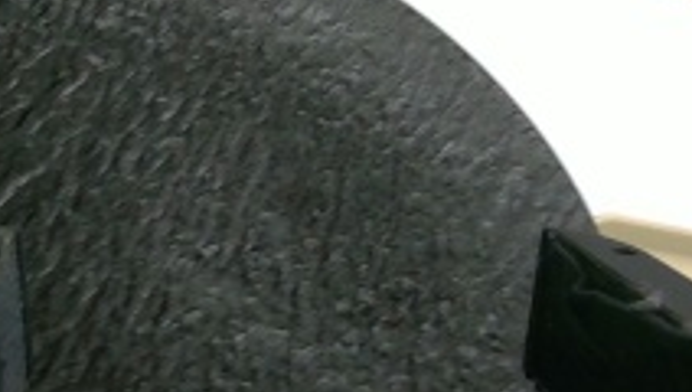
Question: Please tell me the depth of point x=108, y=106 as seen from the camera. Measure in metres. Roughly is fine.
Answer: 0.18

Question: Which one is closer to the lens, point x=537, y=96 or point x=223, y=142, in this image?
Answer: point x=223, y=142

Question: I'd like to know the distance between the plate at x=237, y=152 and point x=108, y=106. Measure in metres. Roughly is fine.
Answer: 0.04

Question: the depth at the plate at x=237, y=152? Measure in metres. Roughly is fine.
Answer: 0.20

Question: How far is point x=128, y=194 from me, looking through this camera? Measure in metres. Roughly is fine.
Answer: 0.17

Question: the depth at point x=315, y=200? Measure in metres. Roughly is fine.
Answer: 0.20

